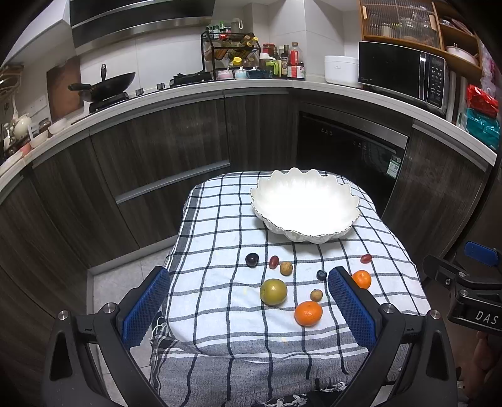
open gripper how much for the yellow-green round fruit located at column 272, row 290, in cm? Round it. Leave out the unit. 5
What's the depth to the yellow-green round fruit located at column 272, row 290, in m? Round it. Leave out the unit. 0.30
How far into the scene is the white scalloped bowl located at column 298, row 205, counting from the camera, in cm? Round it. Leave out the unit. 53
